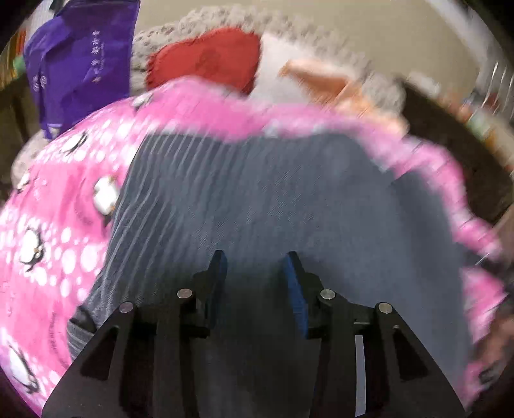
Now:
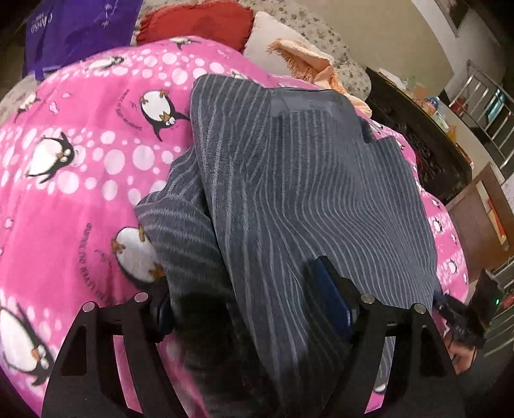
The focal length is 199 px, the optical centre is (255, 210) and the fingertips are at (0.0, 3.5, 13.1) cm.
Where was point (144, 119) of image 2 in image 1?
[95, 213]
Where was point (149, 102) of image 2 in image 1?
[100, 192]
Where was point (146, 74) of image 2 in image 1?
[100, 157]
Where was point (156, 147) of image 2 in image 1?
[99, 246]
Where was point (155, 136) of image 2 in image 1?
[100, 233]
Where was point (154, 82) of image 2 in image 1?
[105, 166]
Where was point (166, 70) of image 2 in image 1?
[116, 149]
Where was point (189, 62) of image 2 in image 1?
[140, 133]
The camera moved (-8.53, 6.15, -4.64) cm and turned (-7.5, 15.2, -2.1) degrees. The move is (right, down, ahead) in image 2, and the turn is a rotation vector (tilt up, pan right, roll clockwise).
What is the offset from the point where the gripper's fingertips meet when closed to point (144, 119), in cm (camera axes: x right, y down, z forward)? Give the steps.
Same point in image 1: (95, 213)
Lens distortion: too large to triangulate
Depth ≈ 14.3 cm
Right of the camera ≈ -9.8 cm
Down from the camera ≈ -8.1 cm
Offset = (right, down, depth) - fingertips = (-9.8, -8.1, 14.3) - (0.0, 3.5, 13.1) = (-9.8, -11.6, 1.2) cm
Would the fingertips close on that exact spot? no
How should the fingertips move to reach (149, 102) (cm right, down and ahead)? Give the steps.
Same point in image 1: (100, 192)
Lens distortion: too large to triangulate
Depth ≈ 14.8 cm
Right of the camera ≈ -10.0 cm
Down from the camera ≈ -10.2 cm
Offset = (right, down, depth) - fingertips = (-10.0, -10.2, 14.8) - (0.0, 3.5, 13.1) = (-10.0, -13.7, 1.7) cm
Would the fingertips close on that exact spot? no
